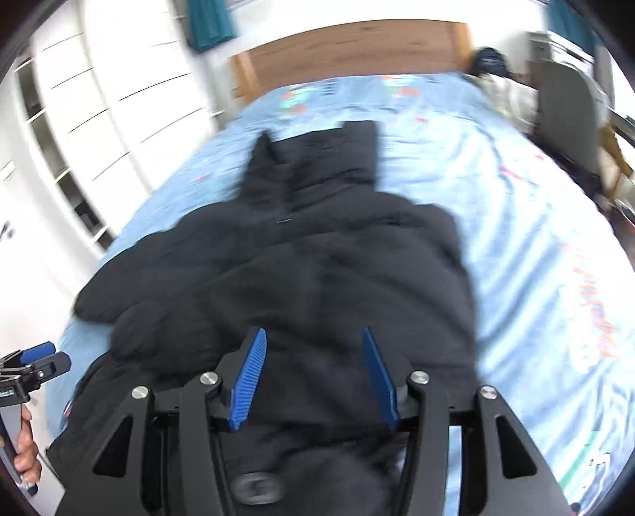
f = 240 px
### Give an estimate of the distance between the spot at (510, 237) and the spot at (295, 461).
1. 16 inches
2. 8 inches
1

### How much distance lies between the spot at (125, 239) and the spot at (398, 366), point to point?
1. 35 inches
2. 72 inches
1

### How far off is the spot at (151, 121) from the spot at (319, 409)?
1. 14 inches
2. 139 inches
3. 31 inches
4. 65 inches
4

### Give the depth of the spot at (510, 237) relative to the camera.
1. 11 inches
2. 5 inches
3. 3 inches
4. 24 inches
1

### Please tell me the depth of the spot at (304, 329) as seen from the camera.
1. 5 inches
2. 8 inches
2

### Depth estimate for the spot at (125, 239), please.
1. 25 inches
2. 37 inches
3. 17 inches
1

